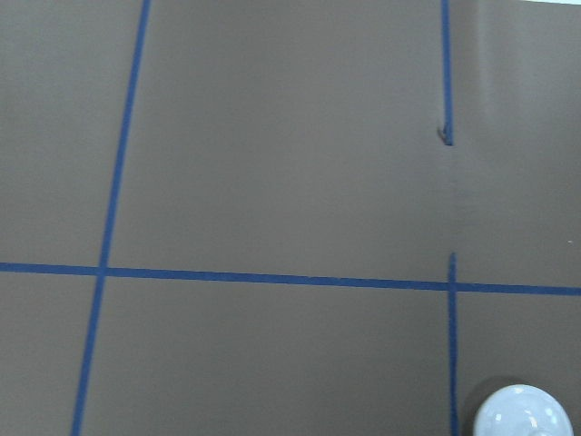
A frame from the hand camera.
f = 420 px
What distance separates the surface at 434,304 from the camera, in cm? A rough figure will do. ~43 centimeters.
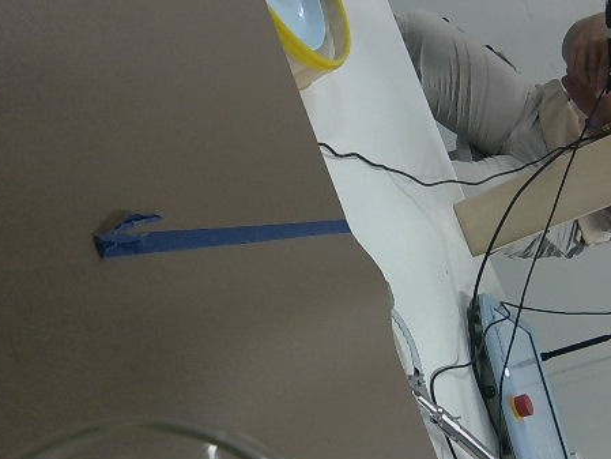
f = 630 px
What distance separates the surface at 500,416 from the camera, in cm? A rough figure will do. ~78 centimeters.
